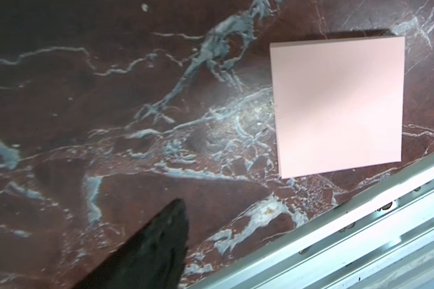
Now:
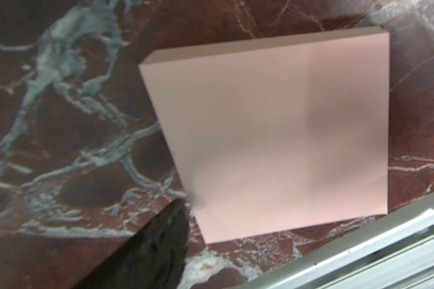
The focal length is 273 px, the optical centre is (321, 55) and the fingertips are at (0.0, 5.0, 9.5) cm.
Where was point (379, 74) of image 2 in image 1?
[399, 61]
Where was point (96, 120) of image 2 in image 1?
[225, 86]
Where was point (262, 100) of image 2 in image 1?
[332, 74]
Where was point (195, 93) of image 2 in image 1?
[296, 67]
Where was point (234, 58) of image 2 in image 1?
[321, 47]
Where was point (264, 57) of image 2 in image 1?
[337, 47]
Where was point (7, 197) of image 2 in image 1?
[152, 140]
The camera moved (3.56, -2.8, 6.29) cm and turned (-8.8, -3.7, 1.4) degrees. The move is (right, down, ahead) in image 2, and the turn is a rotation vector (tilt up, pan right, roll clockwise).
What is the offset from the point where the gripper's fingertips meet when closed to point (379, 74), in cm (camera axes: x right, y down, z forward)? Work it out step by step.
Match in image 1: (399, 61)
Lens distortion: small
With the camera's turn undone = (399, 61) rotated by (8.8, 3.7, -1.4) degrees = (419, 16)
Parallax in y = 16 - 74 = -58 px
Pixels from centre = 16 - 55 = -39 px
Depth = (focal length * move down - pixels from centre * move ahead) / parallax = (273 * (-2.8) - (-39) * 6.29) / (-58) = (-764.4 - (-245.31)) / (-58) = -519.09 / (-58) = 8.9 cm
Right of the camera = (x - centre x) * depth / focal length = (379 - 321) * 8.9 / 273 = 1.9 cm
Down from the camera = (y - centre y) * depth / focal length = (74 - 55) * 8.9 / 273 = 0.6 cm
Offset = (right, down, depth) - fingertips = (1.9, 0.6, 8.9) - (0.0, 5.0, 9.5) = (1.9, -4.4, -0.6) cm
Between the fingers? no
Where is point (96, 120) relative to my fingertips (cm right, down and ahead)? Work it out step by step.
Match in image 1: (225, 86)
Lens distortion: small
With the camera's turn undone = (225, 86) rotated by (8.8, 3.7, -1.4) degrees = (245, 46)
Parallax in x = 245 - 96 = 149 px
Pixels from centre = 245 - 321 = -76 px
Depth = (focal length * move right - pixels from centre * move ahead) / parallax = (273 * 3.56 - (-76) * 6.29) / 149 = (971.88 - (-478.04)) / 149 = 1449.92 / 149 = 9.7 cm
Right of the camera = (x - centre x) * depth / focal length = (96 - 321) * 9.7 / 273 = -8.0 cm
Down from the camera = (y - centre y) * depth / focal length = (120 - 55) * 9.7 / 273 = 2.3 cm
Offset = (right, down, depth) - fingertips = (-8.0, 2.3, 9.7) - (0.0, 5.0, 9.5) = (-8.0, -2.7, 0.2) cm
Between the fingers? no
